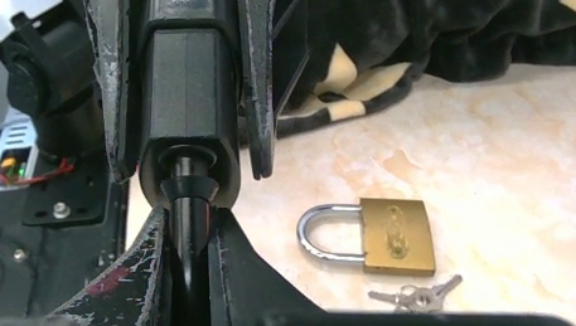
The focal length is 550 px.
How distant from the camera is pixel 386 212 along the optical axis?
44.6 cm

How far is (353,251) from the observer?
436 millimetres

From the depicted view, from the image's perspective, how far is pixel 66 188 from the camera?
464mm

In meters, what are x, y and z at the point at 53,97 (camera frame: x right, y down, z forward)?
(-0.189, -0.053, 0.418)

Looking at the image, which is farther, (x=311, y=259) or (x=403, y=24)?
(x=403, y=24)

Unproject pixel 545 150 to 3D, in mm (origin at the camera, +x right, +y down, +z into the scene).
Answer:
(227, -12, 520)

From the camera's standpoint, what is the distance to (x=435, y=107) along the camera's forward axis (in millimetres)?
564

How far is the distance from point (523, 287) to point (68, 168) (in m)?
0.381

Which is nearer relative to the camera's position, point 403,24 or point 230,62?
point 230,62

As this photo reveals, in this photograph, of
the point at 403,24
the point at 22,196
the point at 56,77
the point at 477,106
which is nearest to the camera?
the point at 56,77

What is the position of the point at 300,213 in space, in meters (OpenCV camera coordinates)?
(0.009, 0.042, 0.463)

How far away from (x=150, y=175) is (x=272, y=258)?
1.008ft

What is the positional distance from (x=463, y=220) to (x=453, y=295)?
7.2cm

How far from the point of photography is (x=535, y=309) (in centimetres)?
40.6

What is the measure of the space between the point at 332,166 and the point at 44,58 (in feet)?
0.860

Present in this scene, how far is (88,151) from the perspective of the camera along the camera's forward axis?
487mm

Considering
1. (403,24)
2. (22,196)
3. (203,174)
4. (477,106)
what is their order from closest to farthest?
1. (203,174)
2. (22,196)
3. (403,24)
4. (477,106)

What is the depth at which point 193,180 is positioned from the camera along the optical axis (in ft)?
0.407

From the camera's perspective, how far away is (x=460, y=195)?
481mm

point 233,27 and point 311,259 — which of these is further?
point 311,259

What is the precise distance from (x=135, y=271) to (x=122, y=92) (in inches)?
2.33

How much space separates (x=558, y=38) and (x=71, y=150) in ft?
1.641

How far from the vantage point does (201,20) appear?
13.7cm
